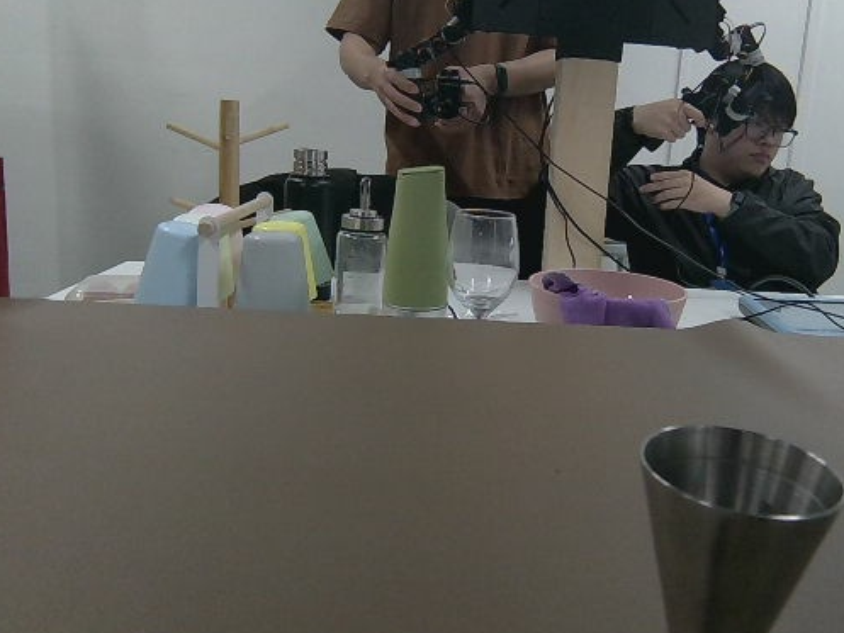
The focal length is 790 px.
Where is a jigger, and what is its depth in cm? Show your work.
Position in the image: (741, 486)
Edges: (656, 557), (825, 531)
Span in pixels = sqrt((825 - 656)**2 + (557 - 531)**2) = 171 px
Actual span ~ 3.9 cm
Distance = focal length * actual span / span in pixels = 790 * 3.9 / 171 = 18.0 cm
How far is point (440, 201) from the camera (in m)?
0.839
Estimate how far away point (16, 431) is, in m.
0.444
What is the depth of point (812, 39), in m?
2.667
